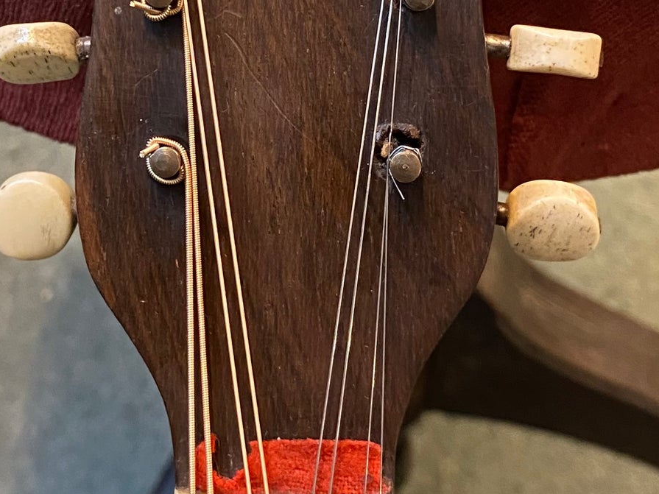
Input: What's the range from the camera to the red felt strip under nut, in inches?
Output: 9.5
